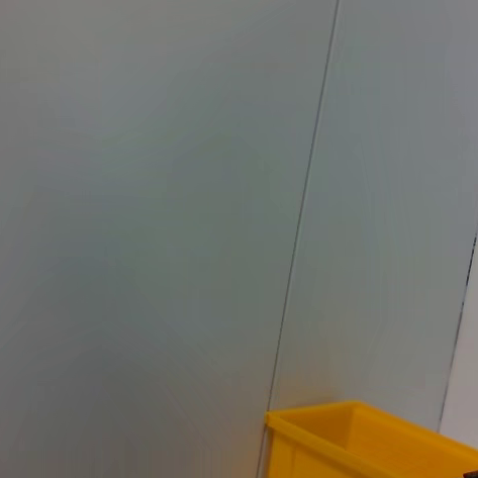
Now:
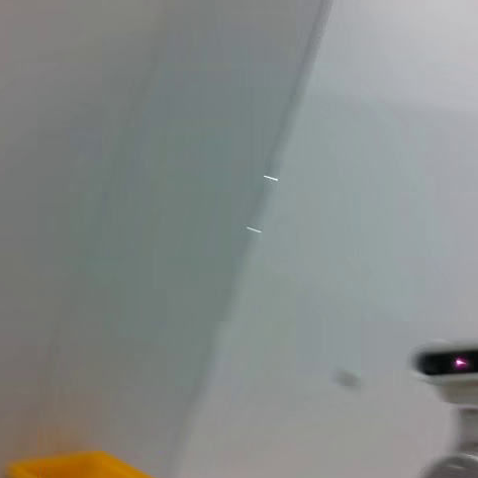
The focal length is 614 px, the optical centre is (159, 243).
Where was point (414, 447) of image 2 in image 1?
out of view
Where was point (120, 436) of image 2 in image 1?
[341, 375]
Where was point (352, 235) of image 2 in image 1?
out of view
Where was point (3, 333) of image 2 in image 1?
[209, 270]
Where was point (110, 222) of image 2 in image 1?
[305, 145]
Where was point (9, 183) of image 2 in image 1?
[197, 112]
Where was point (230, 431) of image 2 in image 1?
[464, 370]
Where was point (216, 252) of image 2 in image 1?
[429, 170]
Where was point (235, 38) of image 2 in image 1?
out of view
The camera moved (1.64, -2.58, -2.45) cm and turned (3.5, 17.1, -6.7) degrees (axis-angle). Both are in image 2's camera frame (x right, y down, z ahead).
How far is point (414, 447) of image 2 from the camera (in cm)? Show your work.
Match in image 1: out of view, so can't triangulate
Depth ~ 79.9 cm
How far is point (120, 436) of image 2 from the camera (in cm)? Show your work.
Match in image 1: (341, 375)
Lens distortion: small
With the camera's turn undone = (341, 375) rotated by (-3.5, -17.1, 6.7) degrees = (136, 419)
Parallax in y = 419 - 436 = -17 px
Pixels from centre = 419 - 243 = 176 px
Depth = (focal length * move down - pixels from centre * move ahead) / parallax = (614 * (-2.58) - 176 * (-2.45)) / (-17) = (-1584.12 - (-431.2)) / (-17) = -1152.92 / (-17) = 67.8 cm
